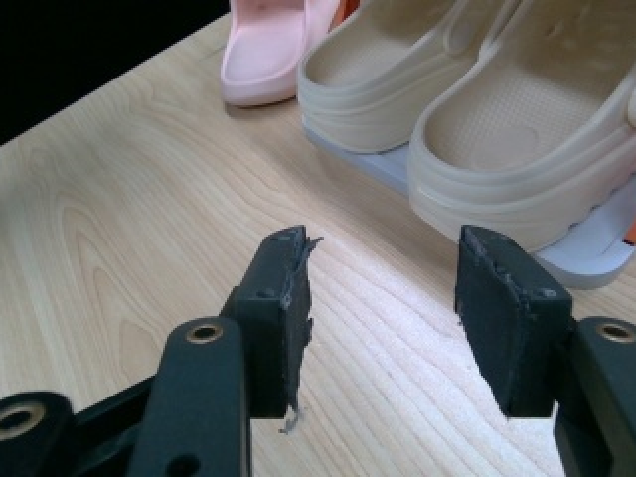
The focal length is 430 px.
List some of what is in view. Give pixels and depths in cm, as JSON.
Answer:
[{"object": "clogs", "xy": [525, 120], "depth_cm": 22.3}]

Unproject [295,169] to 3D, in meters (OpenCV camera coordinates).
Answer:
(-0.016, -0.050, 0.316)

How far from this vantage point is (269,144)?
345 mm

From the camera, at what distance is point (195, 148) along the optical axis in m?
0.37

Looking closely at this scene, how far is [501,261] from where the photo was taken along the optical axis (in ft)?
0.27

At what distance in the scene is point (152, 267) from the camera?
29.7 cm

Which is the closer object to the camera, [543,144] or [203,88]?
[543,144]

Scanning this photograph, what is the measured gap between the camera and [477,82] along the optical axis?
22.2 cm

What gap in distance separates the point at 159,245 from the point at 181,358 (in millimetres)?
259

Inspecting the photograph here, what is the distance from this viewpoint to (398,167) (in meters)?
0.28

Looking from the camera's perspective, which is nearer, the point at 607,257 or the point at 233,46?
the point at 607,257

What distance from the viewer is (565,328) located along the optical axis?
7.0cm

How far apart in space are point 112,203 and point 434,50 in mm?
267

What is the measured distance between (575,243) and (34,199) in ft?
1.37

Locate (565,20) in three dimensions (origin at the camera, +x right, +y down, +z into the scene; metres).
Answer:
(0.147, -0.129, 0.244)

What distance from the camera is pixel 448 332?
0.686 feet

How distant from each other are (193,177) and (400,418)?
0.786ft

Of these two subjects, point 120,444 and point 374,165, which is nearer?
point 120,444
